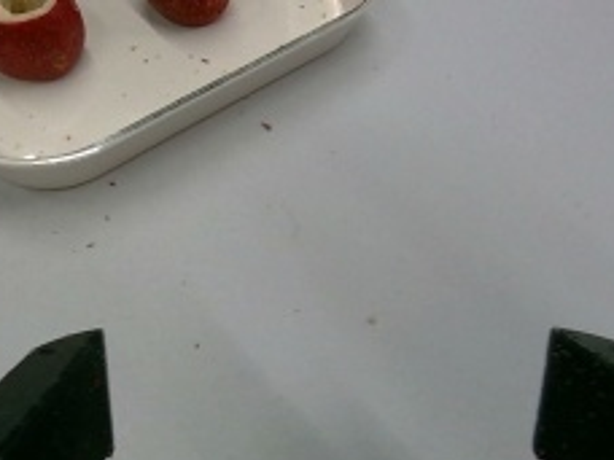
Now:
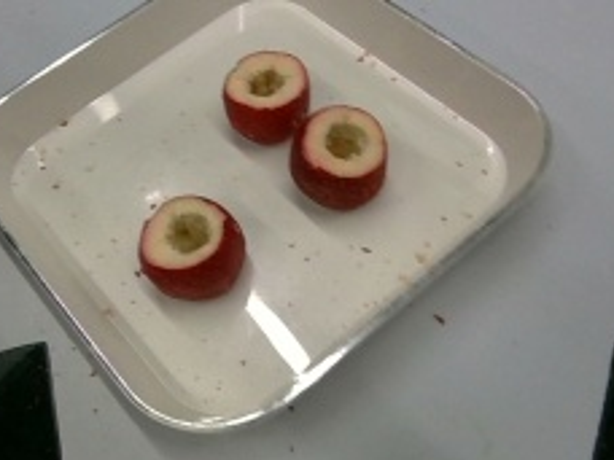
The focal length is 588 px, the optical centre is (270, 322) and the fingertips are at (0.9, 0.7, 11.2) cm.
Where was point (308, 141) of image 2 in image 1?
out of view
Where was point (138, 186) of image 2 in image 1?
out of view
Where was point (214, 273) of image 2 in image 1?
[46, 39]
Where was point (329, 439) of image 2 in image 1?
[147, 213]
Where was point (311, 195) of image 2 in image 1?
[158, 7]
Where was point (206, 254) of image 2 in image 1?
[37, 14]
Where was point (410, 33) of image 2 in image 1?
out of view
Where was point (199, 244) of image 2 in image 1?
[32, 8]
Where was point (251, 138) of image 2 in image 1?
out of view
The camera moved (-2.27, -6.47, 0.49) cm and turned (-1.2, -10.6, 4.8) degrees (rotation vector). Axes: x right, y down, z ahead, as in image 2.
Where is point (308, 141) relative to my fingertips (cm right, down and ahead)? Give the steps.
Same point in image 1: out of view, so can't triangulate
Estimated depth ≈ 17.4 cm
Right of the camera = (x - centre x) * depth / focal length = (308 - 270) * 17.4 / 588 = 1.1 cm
Down from the camera = (y - centre y) * depth / focal length = (141 - 322) * 17.4 / 588 = -5.4 cm
From the fingertips = (right, down, depth) - fingertips = (1.1, -5.4, 17.4) - (0.9, 0.7, 11.2) = (0.2, -6.1, 6.2) cm
Would the fingertips close on that exact spot? no
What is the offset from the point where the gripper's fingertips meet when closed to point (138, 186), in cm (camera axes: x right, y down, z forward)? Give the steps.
Same point in image 1: out of view, so can't triangulate
Estimated depth ≈ 20.1 cm
Right of the camera = (x - centre x) * depth / focal length = (138 - 270) * 20.1 / 588 = -4.5 cm
Down from the camera = (y - centre y) * depth / focal length = (186 - 322) * 20.1 / 588 = -4.6 cm
From the fingertips = (right, down, depth) - fingertips = (-4.5, -4.6, 20.1) - (0.9, 0.7, 11.2) = (-5.4, -5.3, 8.9) cm
Would the fingertips close on that exact spot? no
